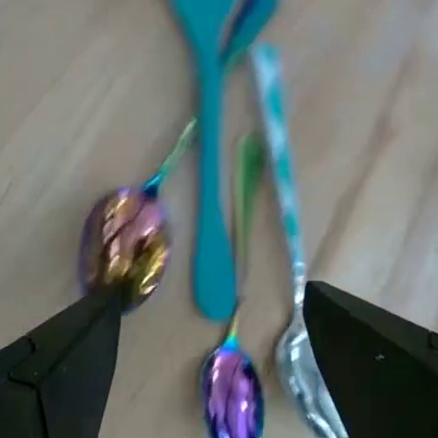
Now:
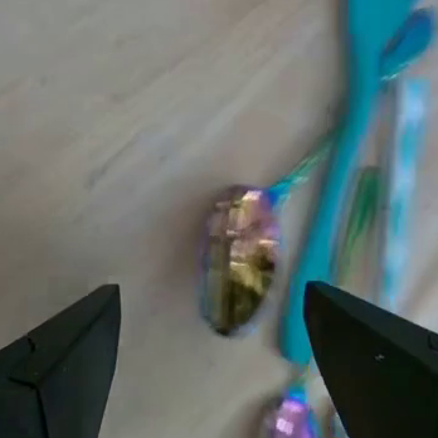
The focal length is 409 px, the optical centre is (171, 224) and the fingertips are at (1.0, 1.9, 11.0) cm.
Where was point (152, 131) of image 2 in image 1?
[27, 171]
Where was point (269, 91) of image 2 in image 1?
[124, 100]
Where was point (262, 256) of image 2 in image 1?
[150, 242]
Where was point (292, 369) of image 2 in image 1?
[221, 327]
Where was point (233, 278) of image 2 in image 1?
[117, 272]
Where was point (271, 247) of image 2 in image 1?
[158, 231]
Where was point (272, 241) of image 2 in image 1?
[158, 226]
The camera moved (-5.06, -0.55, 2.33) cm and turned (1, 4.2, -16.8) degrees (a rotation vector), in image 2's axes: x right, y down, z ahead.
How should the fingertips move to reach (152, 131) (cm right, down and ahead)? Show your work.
Match in image 1: (27, 171)
Lens distortion: small
With the camera's turn undone = (27, 171) rotated by (-1, -4.2, 16.8) degrees = (15, 132)
Shift in x = 15 - 152 = -137 px
Pixels from centre = 15 - 171 = -156 px
Depth = (focal length * move right - pixels from centre * move ahead) / shift = (409 * (-5.06) - (-156) * 2.33) / (-137) = (-2069.54 - (-363.48)) / (-137) = -1706.06 / (-137) = 12.5 cm
Right of the camera = (x - centre x) * depth / focal length = (152 - 171) * 12.5 / 409 = -0.6 cm
Down from the camera = (y - centre y) * depth / focal length = (131 - 224) * 12.5 / 409 = -2.8 cm
From the fingertips = (right, down, depth) - fingertips = (-0.6, -2.8, 12.5) - (1.0, 1.9, 11.0) = (-1.6, -4.7, 1.5) cm
If I closed now, would that point be between the fingertips? no
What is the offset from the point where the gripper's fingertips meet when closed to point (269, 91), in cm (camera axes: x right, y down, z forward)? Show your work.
Match in image 1: (124, 100)
Lens distortion: small
With the camera's turn undone = (124, 100) rotated by (-1, -4.2, 16.8) degrees = (131, 94)
Shift in x = 131 - 269 = -138 px
Pixels from centre = 131 - 171 = -40 px
Depth = (focal length * move right - pixels from centre * move ahead) / shift = (409 * (-5.06) - (-40) * 2.33) / (-138) = (-2069.54 - (-93.2)) / (-138) = -1976.34 / (-138) = 14.3 cm
Right of the camera = (x - centre x) * depth / focal length = (269 - 171) * 14.3 / 409 = 3.4 cm
Down from the camera = (y - centre y) * depth / focal length = (91 - 224) * 14.3 / 409 = -4.7 cm
From the fingertips = (right, down, depth) - fingertips = (3.4, -4.7, 14.3) - (1.0, 1.9, 11.0) = (2.4, -6.6, 3.3) cm
If I closed now, would that point be between the fingertips? no
